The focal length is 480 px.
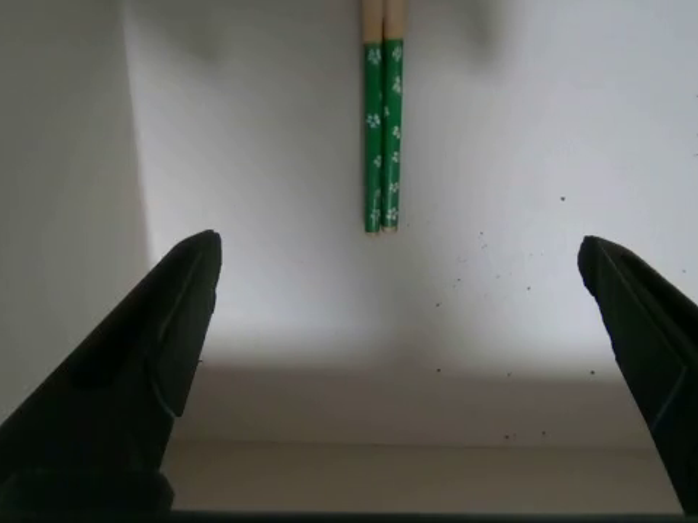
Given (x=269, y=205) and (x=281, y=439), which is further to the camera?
(x=281, y=439)

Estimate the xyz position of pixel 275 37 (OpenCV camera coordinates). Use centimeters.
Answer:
(-2.5, -7.6, 16.0)

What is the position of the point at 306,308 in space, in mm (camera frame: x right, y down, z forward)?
(-20, 22, 228)

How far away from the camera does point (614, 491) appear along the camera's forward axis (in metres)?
0.27

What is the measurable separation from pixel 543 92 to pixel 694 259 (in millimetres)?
117

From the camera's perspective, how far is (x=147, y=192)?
194 mm

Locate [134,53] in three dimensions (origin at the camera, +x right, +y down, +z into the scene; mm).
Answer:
(-73, -71, 163)

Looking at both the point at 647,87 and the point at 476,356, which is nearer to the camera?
the point at 647,87

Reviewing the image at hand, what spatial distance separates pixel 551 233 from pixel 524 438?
14.5 cm

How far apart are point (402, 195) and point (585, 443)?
0.21 meters

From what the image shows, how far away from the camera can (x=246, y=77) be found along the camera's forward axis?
168 millimetres

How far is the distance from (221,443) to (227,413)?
0.076 ft

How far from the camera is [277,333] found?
23.5cm

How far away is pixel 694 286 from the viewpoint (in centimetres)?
22.3

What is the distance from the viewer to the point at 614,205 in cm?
19.8

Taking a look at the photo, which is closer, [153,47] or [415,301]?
[153,47]

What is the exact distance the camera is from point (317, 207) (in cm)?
19.8

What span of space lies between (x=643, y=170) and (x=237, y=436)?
0.806ft

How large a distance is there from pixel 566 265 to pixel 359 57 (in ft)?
0.43

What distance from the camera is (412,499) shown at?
0.858 ft

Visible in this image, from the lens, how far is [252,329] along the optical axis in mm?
233
